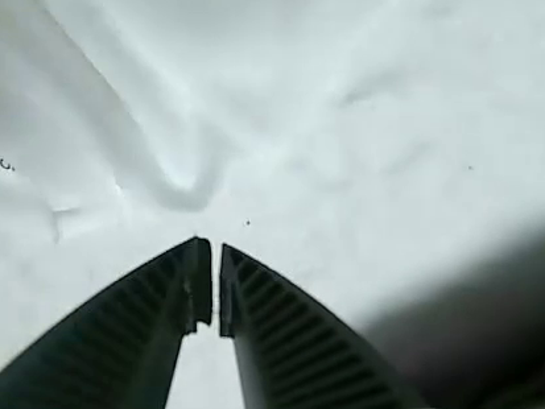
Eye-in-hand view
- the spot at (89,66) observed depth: 16.5 cm
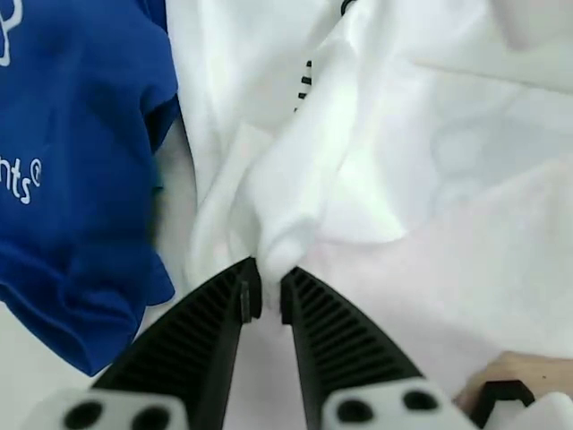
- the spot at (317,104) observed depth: 15.0 cm
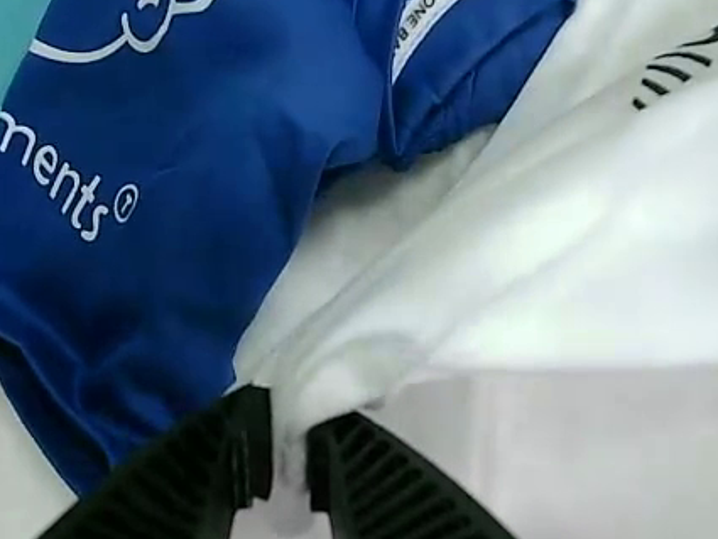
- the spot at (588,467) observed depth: 22.1 cm
